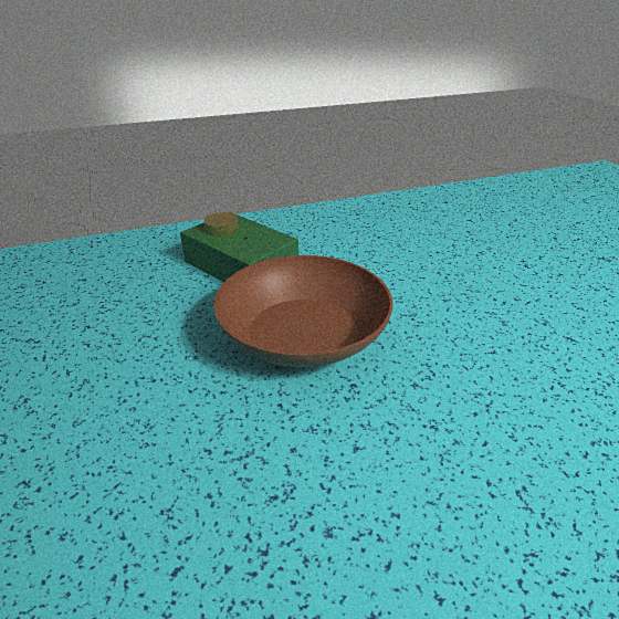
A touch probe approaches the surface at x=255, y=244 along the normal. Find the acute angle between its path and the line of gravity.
Approx. 0 degrees

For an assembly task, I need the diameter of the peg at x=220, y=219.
Approx. 2.5 centimeters

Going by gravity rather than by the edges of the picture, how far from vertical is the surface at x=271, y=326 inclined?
Approx. 90 degrees

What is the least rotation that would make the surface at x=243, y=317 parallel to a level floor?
Approx. 42 degrees

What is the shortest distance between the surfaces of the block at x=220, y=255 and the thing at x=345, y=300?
Approx. 0.6 centimeters

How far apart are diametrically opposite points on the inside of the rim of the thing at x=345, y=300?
Approx. 10.1 centimeters

